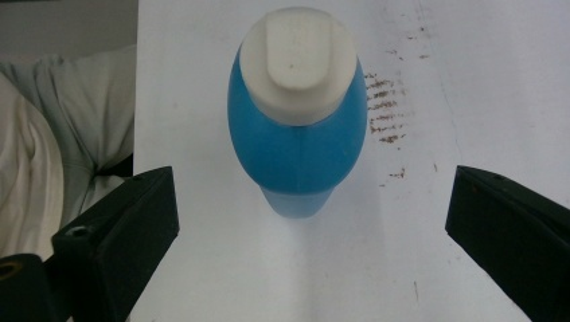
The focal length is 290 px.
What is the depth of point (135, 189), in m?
0.079
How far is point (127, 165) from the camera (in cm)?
50.6
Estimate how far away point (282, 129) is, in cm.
9.4
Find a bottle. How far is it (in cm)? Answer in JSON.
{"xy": [297, 109], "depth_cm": 7.9}
